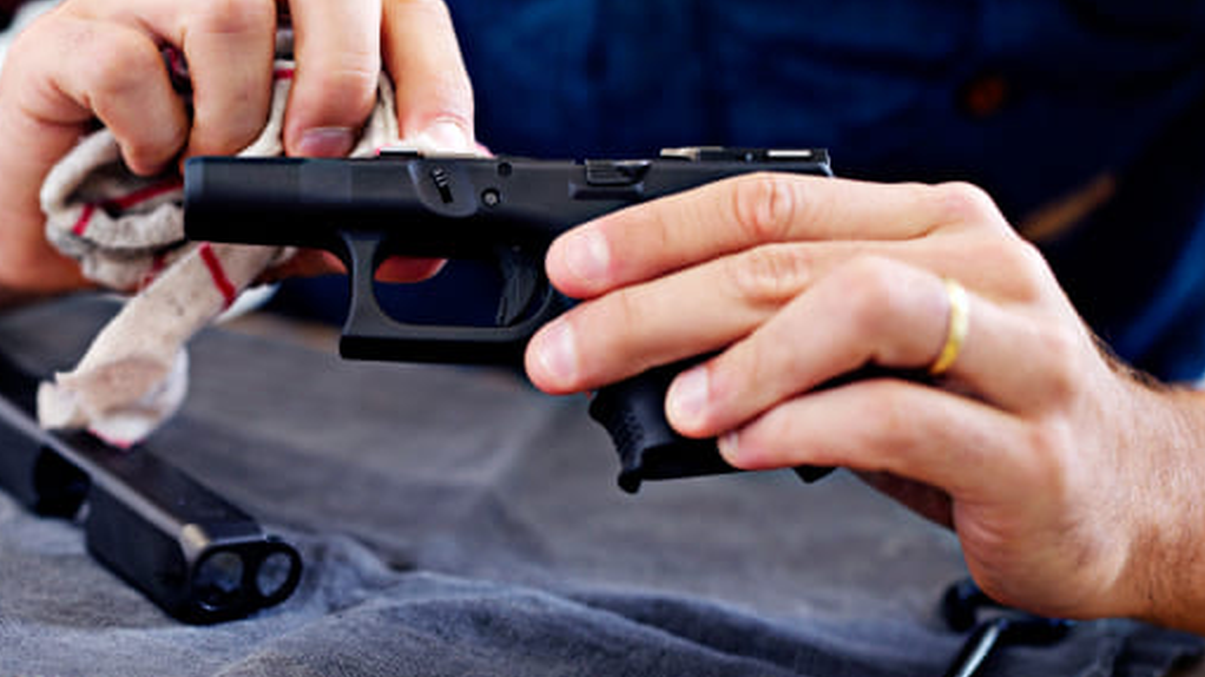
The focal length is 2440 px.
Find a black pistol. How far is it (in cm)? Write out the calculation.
Pixel: (472, 232)
Edges: (185, 180), (685, 364)
Span in pixels = √((685 − 185)² + (364 − 180)²) = 533 px
Real span ≈ 13.3 cm
Depth = focal length × real span / span in pixels = 2440 × 13.3 / 533 = 60.9 cm
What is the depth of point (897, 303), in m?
0.57
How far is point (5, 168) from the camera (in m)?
0.72
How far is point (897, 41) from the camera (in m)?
0.86
